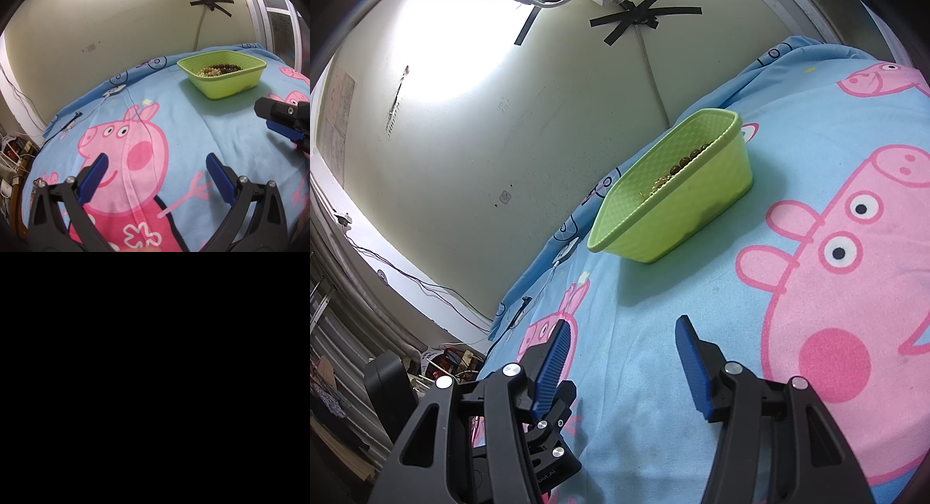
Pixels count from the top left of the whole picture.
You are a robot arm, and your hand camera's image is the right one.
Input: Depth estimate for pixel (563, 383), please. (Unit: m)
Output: About 0.155 m.
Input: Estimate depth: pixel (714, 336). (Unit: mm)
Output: Pixel (714, 336) sits about 118 mm away.
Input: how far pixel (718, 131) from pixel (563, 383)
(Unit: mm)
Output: Estimated: 278 mm.
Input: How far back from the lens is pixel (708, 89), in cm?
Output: Approximately 33.3 cm.
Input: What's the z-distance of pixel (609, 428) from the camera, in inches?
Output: Roughly 5.0 in.
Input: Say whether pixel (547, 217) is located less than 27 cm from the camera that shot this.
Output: No
